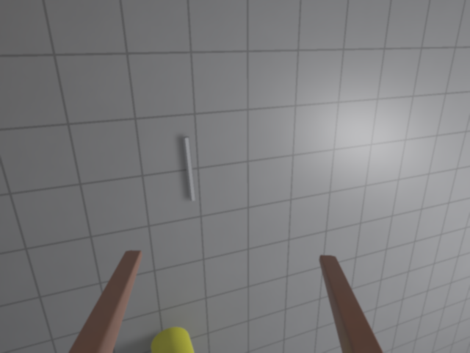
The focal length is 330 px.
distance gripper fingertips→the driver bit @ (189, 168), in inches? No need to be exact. Roughly 6 inches.
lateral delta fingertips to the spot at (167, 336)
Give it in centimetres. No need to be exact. Left by 7 centimetres.
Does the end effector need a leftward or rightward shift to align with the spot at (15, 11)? Left.
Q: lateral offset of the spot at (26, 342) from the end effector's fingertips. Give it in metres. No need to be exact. Left by 0.19 metres.
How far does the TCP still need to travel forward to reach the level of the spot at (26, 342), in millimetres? Roughly 60 millimetres.
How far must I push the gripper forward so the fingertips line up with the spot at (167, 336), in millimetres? Roughly 88 millimetres.
